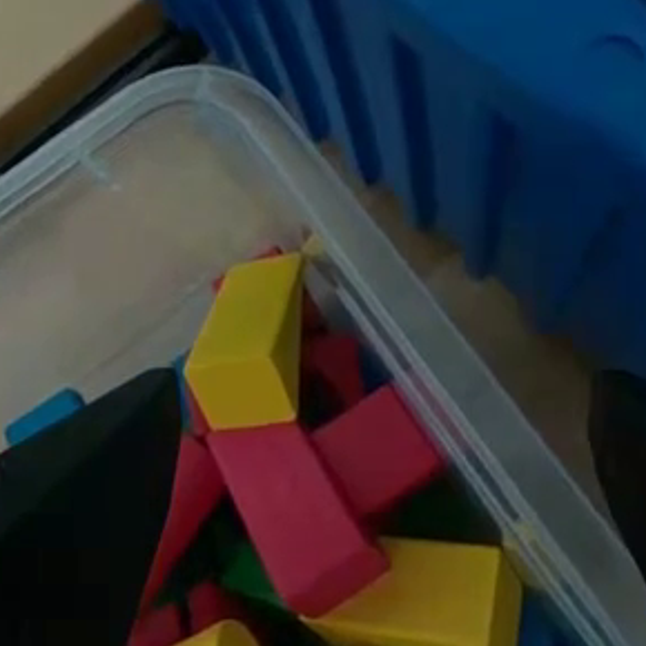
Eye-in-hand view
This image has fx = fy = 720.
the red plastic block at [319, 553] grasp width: 2.8 centimetres
